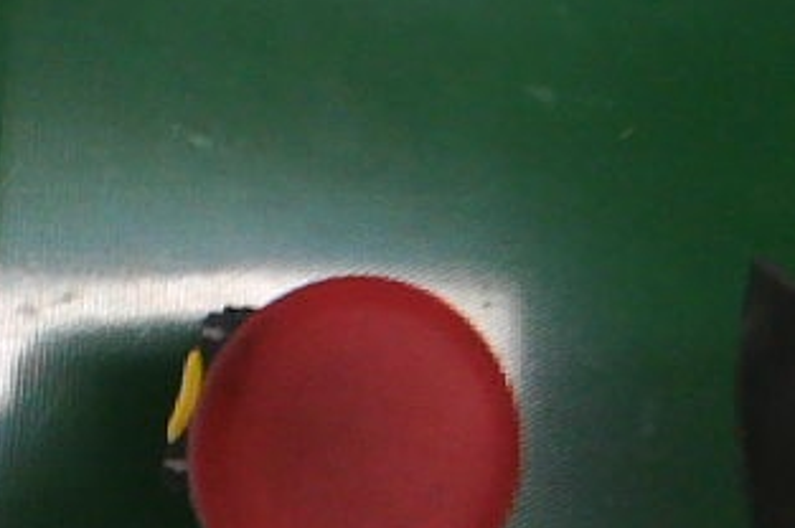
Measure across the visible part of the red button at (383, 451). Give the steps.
Real size ≈ 3.7 cm
Edges: (189, 451), (519, 451)
Size in pixels = 519 − 189 = 330 px
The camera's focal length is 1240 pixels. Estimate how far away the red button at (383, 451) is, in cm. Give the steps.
Distance = focal length × real size / size in pixels = 1240 × 3.7 / 330 = 13.9 cm
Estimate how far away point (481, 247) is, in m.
0.221
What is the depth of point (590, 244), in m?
0.223
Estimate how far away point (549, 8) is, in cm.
23.1
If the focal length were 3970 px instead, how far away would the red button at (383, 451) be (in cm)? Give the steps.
Distance = focal length × real size / size in pixels = 3970 × 3.7 / 330 = 44.5 cm
